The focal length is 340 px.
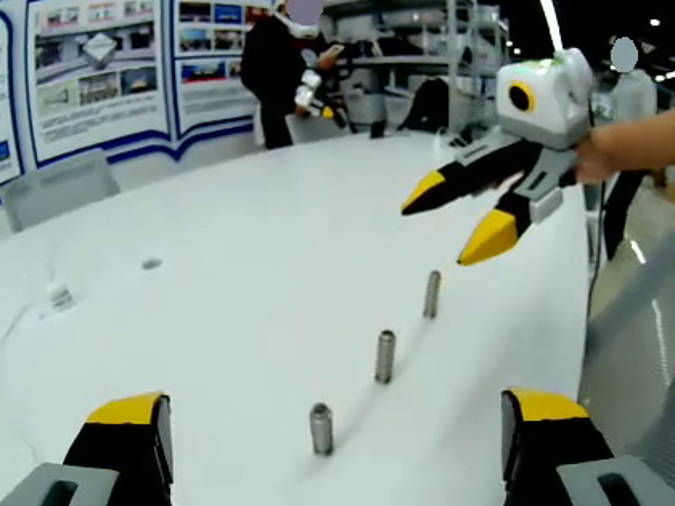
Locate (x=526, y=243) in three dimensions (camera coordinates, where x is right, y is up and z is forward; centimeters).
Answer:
(34.2, 1.4, 55.1)

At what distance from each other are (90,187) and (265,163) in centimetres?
64.0

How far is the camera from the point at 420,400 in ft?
0.922

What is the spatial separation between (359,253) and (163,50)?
219.7 cm

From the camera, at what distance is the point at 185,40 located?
1873 millimetres

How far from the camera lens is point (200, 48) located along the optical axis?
1.991m

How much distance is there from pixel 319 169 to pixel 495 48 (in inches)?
122.74

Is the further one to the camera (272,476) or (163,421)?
(272,476)

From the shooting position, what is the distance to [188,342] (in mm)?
350

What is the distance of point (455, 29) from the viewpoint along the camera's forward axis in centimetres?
177.5

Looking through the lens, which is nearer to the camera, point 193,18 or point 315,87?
point 315,87

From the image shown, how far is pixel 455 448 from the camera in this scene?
0.231 m

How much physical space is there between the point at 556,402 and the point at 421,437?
19.2cm

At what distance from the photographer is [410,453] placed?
0.233m

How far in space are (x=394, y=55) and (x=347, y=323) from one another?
97.30 inches

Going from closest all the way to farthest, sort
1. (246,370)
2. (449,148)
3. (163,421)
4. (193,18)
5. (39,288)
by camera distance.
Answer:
1. (163,421)
2. (246,370)
3. (39,288)
4. (449,148)
5. (193,18)

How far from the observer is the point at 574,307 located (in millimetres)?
374

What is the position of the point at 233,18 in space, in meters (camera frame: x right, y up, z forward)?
(-0.796, 1.805, 2.087)

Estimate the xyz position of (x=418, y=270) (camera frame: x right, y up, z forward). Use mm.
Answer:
(118, -26, 484)

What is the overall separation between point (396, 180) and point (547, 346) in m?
0.667

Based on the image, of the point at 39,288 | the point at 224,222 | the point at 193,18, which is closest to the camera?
the point at 39,288

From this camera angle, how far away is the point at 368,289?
44.5cm

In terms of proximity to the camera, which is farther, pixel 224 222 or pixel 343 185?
pixel 343 185
